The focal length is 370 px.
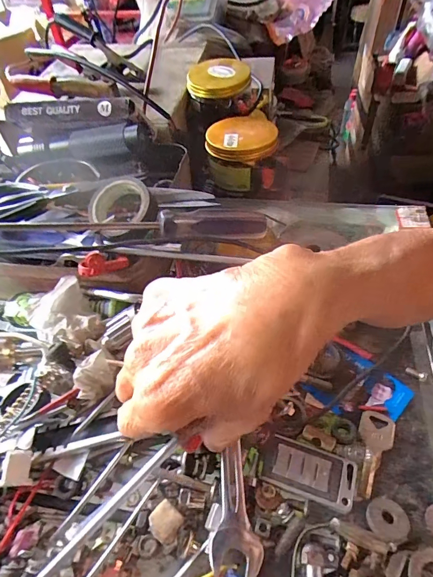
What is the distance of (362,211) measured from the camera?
16.47 inches

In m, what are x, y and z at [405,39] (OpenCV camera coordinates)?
(1.028, -1.354, 2.013)

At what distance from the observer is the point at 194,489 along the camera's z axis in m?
0.237

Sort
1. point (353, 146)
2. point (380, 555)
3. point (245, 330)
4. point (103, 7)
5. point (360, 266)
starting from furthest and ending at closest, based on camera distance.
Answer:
point (353, 146), point (103, 7), point (380, 555), point (360, 266), point (245, 330)

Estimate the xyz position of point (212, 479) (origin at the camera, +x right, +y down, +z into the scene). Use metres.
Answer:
(-0.003, 0.124, 0.240)

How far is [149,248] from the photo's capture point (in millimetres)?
302

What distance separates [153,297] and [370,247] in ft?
0.436

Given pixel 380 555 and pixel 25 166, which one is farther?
pixel 25 166

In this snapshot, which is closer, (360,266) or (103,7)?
(360,266)

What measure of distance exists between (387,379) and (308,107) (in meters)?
0.700

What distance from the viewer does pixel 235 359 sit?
158 millimetres

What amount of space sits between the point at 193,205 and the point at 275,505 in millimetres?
244

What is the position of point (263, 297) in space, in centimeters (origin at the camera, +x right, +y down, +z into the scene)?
(2.1, 0.4, 16.1)

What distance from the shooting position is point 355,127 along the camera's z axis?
218.6cm

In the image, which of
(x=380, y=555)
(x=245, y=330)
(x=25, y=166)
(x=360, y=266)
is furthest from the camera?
(x=25, y=166)

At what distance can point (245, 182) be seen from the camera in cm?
43.7

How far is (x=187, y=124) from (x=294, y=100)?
397mm

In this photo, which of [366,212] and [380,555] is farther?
[366,212]

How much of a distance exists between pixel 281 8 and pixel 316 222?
72.6 centimetres

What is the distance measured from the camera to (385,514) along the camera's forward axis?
22.3cm

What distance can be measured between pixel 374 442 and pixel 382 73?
88.37 inches

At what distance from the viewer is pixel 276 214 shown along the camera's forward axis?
41.4 cm

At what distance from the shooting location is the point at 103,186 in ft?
1.086
